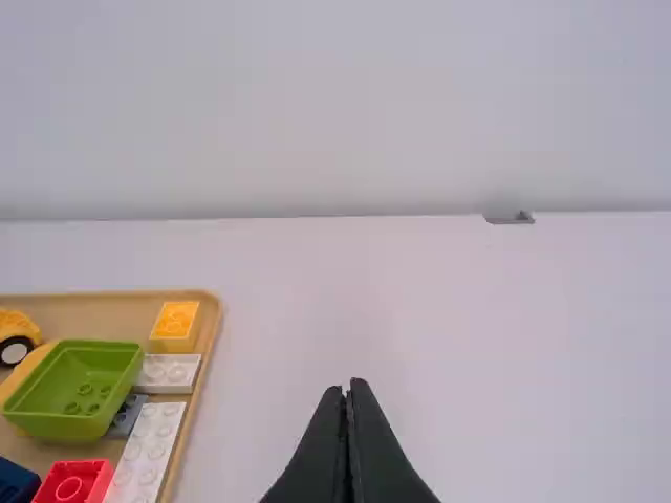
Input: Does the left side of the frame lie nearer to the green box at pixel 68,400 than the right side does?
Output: yes
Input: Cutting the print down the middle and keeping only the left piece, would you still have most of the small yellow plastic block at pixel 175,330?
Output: yes
